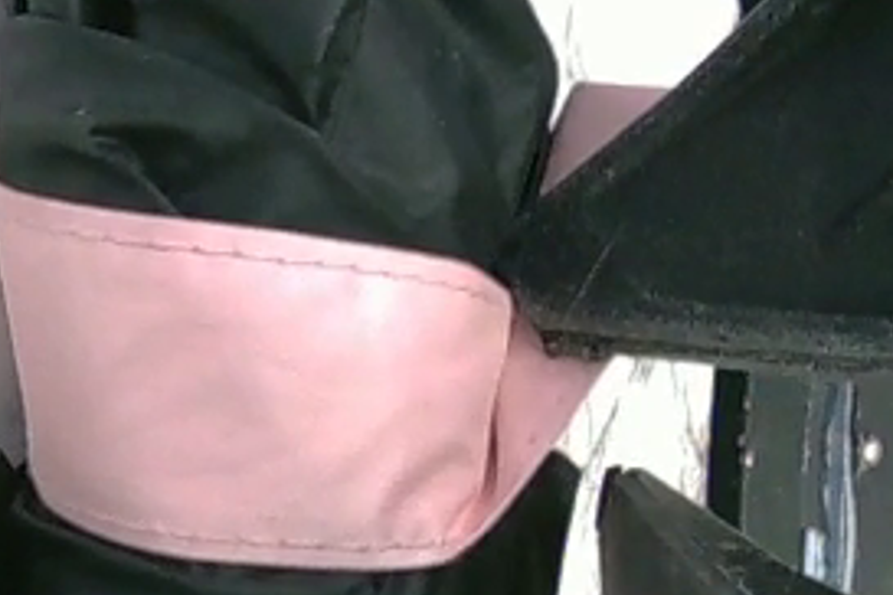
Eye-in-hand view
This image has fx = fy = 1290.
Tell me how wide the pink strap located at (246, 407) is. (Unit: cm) 3.1 centimeters
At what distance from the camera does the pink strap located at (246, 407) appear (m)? 0.118 meters
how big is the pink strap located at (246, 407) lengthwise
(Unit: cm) 5.6 centimeters
